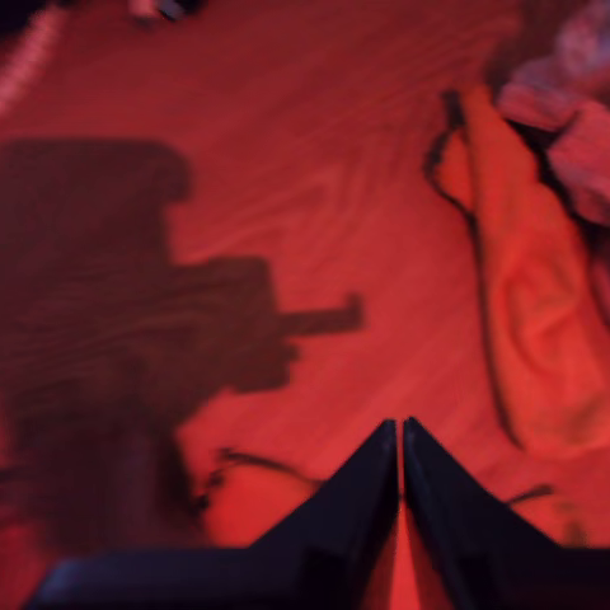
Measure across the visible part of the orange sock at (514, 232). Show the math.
Physical size ≈ 22.2 cm
Endpoints: (473, 89), (579, 452)
Size in the image = √((579 − 473)² + (452 − 89)²) = 378 px
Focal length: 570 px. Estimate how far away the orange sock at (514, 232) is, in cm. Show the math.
Distance from the camera = focal length × physical size ÷ size in the image = 570 × 22.2 ÷ 378 = 33.5 cm
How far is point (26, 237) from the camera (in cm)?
28.4
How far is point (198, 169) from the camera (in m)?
0.314
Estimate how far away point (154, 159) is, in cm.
30.8
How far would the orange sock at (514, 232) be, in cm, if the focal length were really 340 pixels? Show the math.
Distance from the camera = focal length × physical size ÷ size in the image = 340 × 22.2 ÷ 378 = 20.0 cm
